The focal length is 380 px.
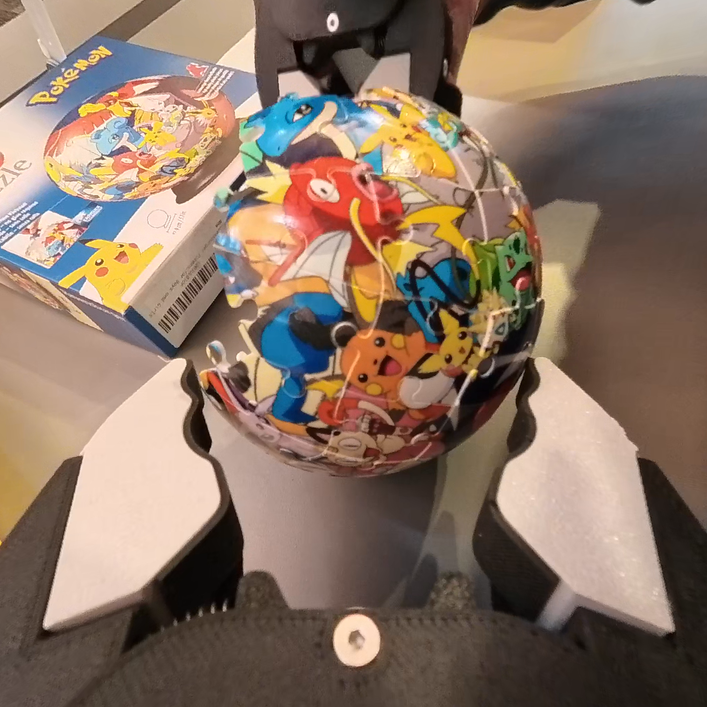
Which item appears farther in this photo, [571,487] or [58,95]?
[58,95]

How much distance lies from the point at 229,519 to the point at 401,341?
5.3cm

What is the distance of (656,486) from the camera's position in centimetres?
7.2

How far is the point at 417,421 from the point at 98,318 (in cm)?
19.6

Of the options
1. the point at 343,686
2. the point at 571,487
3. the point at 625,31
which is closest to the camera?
the point at 343,686

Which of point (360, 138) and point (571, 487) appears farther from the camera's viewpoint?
point (360, 138)

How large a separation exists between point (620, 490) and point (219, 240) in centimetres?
10.5

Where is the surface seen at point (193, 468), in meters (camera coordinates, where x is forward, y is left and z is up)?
(0.078, 0.034, -0.024)

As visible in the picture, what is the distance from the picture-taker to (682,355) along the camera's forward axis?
0.636ft

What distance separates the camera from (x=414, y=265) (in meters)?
0.09

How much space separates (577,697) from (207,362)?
0.702 feet

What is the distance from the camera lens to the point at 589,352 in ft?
0.66

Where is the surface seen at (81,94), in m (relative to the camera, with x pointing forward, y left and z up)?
(0.272, 0.185, 0.174)

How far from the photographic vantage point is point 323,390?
0.308ft

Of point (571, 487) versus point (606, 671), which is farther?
point (571, 487)

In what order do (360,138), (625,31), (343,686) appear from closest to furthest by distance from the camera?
(343,686) < (360,138) < (625,31)

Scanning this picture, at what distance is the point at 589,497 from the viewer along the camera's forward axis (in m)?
0.07

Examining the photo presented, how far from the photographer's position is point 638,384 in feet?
0.62

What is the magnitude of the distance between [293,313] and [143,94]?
0.27 metres

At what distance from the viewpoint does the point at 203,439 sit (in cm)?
10.0

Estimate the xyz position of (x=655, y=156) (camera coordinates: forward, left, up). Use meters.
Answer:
(0.266, -0.207, 0.134)

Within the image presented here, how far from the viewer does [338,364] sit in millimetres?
91

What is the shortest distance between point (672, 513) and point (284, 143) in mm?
114
